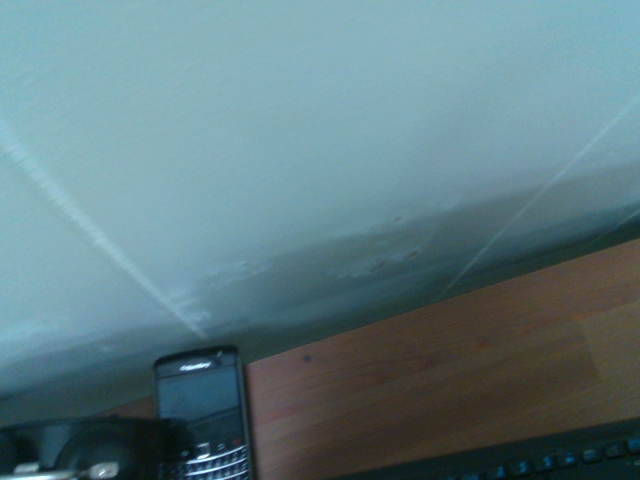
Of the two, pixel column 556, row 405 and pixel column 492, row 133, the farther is pixel column 556, row 405.
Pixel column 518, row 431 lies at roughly 43.1 cm from the camera.
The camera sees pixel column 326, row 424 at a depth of 42.6 cm.
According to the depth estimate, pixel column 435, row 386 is 43.7 cm from the camera.
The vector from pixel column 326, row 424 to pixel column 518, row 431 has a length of 13.5 cm.
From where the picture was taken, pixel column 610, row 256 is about 47.1 cm away.
